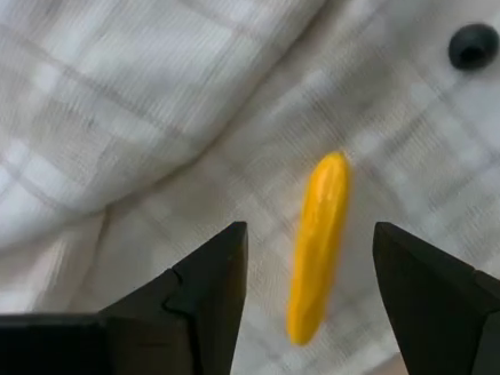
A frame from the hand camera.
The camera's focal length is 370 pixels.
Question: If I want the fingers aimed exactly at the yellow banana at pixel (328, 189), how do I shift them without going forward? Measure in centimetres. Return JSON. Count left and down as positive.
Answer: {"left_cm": -0.5, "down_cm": -1.0}

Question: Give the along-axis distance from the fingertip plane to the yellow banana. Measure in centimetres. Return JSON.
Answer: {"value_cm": 1.7}

